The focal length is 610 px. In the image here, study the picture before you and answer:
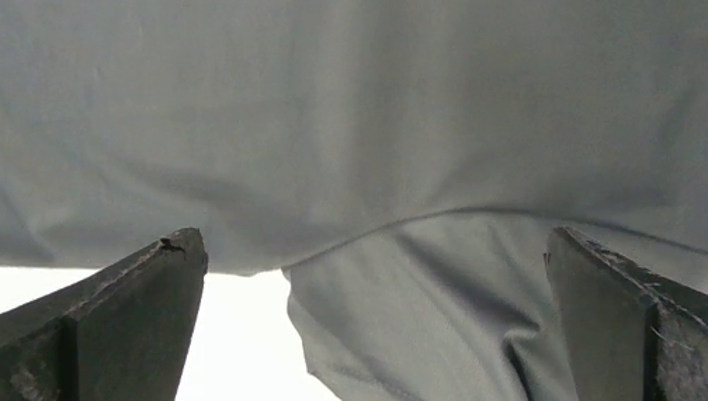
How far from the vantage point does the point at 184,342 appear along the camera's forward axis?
138mm

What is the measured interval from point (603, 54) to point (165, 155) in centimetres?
20.9

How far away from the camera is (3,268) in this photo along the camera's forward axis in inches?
14.71

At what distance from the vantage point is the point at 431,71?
242 millimetres

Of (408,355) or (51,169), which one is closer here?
(408,355)

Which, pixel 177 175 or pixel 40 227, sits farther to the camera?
pixel 40 227

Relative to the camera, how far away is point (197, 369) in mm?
326

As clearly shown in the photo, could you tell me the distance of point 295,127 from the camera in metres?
0.273

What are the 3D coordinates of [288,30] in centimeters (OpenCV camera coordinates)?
(-2.9, -7.5, 26.5)

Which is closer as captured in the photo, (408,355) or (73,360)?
(73,360)

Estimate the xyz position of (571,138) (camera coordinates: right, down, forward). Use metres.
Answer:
(0.082, -0.023, 0.225)

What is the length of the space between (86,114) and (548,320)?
0.251 m

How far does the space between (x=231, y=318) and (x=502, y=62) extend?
7.12 inches

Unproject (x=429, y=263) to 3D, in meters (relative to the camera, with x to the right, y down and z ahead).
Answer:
(0.032, 0.027, 0.259)

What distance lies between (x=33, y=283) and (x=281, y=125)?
0.649 ft

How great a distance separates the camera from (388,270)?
26.8cm

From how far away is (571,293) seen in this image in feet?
0.431

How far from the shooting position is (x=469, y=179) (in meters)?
0.245

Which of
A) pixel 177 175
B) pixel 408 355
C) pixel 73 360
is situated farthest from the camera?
pixel 177 175

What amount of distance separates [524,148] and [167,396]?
0.526 feet

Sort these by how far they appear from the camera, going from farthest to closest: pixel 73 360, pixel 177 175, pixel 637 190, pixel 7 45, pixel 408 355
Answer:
pixel 7 45
pixel 177 175
pixel 408 355
pixel 637 190
pixel 73 360

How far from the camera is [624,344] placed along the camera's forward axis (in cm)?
10.3

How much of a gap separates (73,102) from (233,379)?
168 mm
